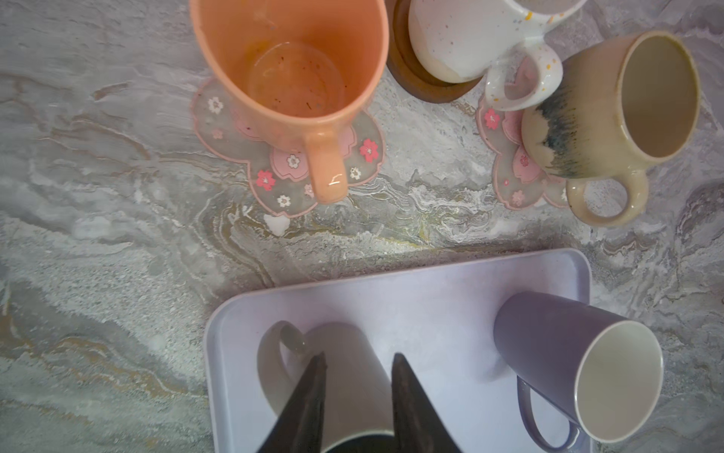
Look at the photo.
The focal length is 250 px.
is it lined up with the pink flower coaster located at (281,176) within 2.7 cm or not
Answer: no
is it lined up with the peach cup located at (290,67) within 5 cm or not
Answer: no
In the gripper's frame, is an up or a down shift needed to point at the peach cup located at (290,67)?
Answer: Shift up.
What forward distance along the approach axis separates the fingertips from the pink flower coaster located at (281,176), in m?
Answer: Estimated 0.144 m.
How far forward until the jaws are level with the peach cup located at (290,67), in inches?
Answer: Roughly 6.6 in.
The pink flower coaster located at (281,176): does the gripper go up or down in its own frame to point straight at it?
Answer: Go up.
